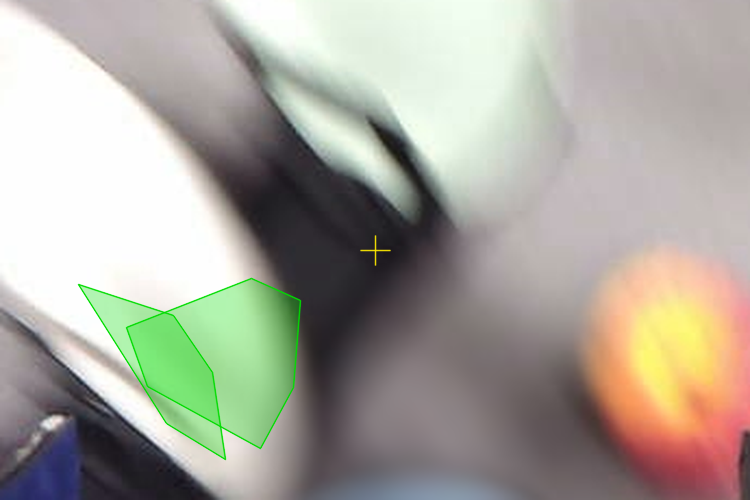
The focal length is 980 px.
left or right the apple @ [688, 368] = right
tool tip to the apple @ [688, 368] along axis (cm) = 18.5
